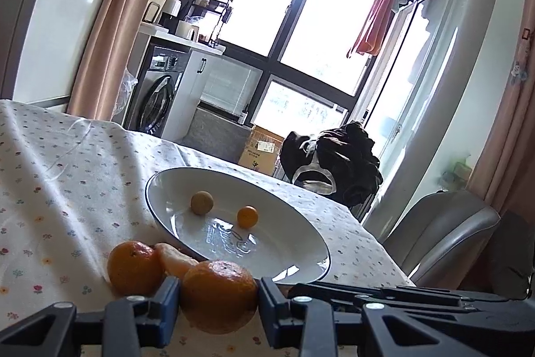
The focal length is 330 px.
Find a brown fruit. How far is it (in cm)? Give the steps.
Position in the image: (220, 293)
Edges: (218, 260), (218, 334)
Size in the image = 334 - 260 = 74 px
Physical size ≈ 3.2 cm
Depth = focal length · physical size / size in the image = 330 · 3.2 / 74 = 14.3 cm
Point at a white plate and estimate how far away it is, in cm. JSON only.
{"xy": [284, 247], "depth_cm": 38.5}
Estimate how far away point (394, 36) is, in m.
1.924
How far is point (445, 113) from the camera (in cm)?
111.8
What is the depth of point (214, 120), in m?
2.887
